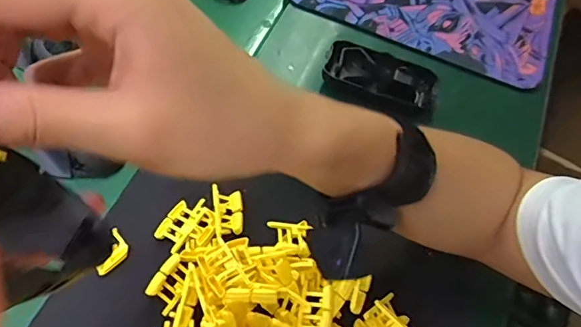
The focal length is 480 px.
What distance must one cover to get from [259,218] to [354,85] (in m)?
0.166

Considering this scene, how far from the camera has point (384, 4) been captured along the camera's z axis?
0.560 meters

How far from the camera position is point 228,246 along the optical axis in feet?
1.236

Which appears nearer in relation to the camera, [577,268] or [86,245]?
[86,245]

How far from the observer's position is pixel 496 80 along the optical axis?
0.536 meters

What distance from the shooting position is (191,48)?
0.539 feet

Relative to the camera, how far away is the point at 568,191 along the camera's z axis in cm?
31.0

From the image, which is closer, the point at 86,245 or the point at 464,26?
the point at 86,245

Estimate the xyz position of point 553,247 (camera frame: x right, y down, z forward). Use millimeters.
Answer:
(157, 50, 298)

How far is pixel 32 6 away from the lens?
0.486ft

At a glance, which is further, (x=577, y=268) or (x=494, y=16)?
(x=494, y=16)

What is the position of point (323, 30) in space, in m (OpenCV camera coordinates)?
(0.037, -0.151, 0.543)

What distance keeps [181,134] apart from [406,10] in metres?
0.463

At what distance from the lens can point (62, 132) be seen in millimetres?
154

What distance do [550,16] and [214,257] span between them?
0.500m

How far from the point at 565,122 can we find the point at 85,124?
1222mm

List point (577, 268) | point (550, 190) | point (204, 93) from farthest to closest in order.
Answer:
point (550, 190), point (577, 268), point (204, 93)

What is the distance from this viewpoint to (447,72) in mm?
523

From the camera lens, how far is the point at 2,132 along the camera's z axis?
0.150m

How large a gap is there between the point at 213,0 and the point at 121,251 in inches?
12.45

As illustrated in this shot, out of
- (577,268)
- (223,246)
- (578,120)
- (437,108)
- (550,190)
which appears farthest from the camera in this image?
(578,120)

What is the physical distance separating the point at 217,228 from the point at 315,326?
0.106 m

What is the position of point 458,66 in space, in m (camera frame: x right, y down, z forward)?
(0.185, -0.107, 0.538)
